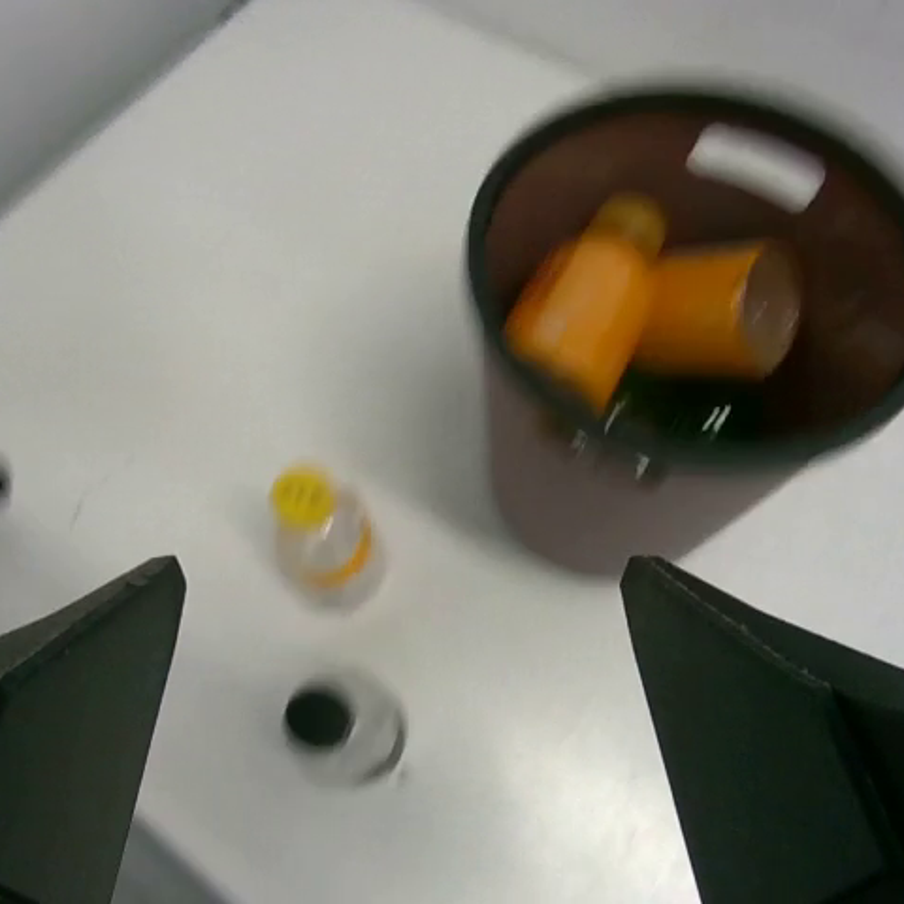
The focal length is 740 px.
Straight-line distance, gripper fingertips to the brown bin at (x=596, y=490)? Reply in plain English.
19.9 cm, roughly.
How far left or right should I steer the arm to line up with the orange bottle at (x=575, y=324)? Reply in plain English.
That's 8.2 cm right.
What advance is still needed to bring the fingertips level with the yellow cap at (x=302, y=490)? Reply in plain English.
Still 15.4 cm.
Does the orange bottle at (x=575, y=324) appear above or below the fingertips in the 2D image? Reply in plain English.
The orange bottle at (x=575, y=324) appears above the fingertips in the 2D image.
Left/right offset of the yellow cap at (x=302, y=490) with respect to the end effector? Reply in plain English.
Probably 5.1 cm left.
